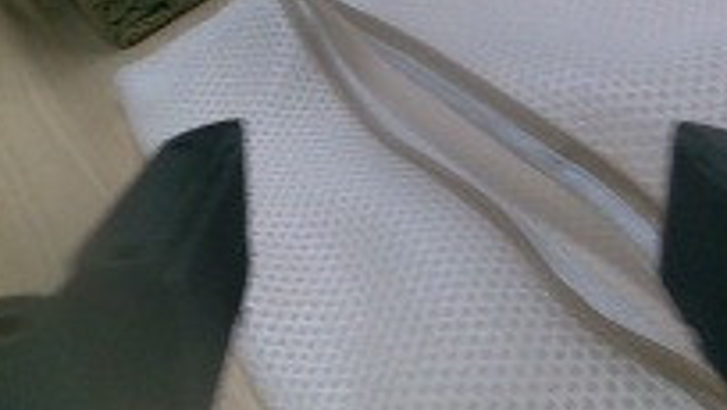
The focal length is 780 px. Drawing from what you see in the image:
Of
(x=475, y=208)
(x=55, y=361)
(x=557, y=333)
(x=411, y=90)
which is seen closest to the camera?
(x=55, y=361)

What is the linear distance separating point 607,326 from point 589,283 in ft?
0.039

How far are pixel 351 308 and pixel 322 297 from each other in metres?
0.010

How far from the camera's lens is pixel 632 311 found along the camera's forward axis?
17.9 cm

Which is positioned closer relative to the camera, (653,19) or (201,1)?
(653,19)

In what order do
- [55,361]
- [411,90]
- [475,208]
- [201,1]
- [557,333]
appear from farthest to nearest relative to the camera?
[201,1] → [411,90] → [475,208] → [557,333] → [55,361]

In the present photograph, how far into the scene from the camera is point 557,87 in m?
0.225

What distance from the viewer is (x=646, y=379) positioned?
0.558ft

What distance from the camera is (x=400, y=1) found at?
0.931 feet

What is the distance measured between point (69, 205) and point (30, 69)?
0.359ft

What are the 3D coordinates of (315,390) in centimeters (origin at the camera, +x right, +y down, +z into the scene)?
(-1.2, 4.5, 19.8)

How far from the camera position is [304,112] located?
267 millimetres

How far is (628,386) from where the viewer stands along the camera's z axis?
0.170 metres

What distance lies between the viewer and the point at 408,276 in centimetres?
20.9

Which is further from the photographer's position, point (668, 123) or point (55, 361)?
point (668, 123)

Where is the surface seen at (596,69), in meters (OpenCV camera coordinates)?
(0.070, -0.040, 0.226)

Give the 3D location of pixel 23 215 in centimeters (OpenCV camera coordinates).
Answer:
(-12.4, 0.3, 28.7)

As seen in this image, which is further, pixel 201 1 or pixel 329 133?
pixel 201 1

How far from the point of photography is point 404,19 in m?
0.273

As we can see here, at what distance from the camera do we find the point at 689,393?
0.541 ft

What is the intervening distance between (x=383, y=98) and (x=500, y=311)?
0.305ft

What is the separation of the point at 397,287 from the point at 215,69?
120mm

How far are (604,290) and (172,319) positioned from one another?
13.6cm
